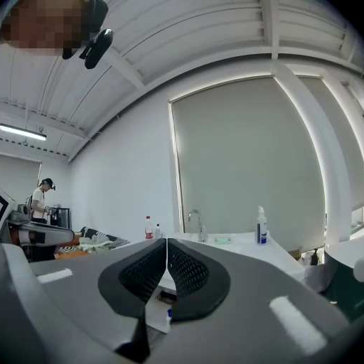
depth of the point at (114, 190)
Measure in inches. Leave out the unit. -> 50.5
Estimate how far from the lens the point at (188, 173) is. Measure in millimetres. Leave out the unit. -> 1130
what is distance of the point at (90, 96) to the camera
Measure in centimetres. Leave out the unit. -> 107.9
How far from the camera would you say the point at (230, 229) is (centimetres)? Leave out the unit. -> 90.8
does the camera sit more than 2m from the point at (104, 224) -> No.
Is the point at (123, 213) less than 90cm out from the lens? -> No.
